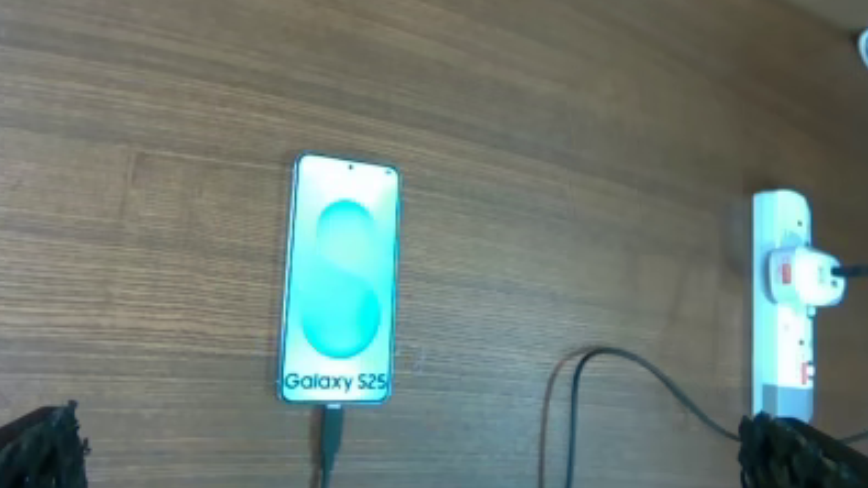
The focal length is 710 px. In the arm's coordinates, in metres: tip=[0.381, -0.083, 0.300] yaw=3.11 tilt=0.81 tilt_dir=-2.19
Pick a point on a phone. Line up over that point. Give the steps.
Phone: at (346, 192)
Going straight down, the gripper lands at: (113, 362)
Offset right in the image: about 0.123 m
Offset up in the image: about 0.102 m
Image right, in the arm's axes = (cos(yaw), sin(yaw)) = (cos(3.11), sin(3.11)) = (-1.000, 0.032)
Image up, in the arm's axes = (-sin(yaw), cos(yaw)) = (-0.032, -1.000)
Move = offset right * image right + offset up * image up = 0.123 * (-1.000, 0.032) + 0.102 * (-0.032, -1.000) = (-0.126, -0.098) m
Target = tip + move = (0.381, -0.083) + (-0.126, -0.098) = (0.255, -0.181) m
Distance to move = sqrt((-0.126)^2 + (-0.098)^2) = 0.160 m
Lined up before the move (within 0.02 m)? 0.160 >= 0.02, so no
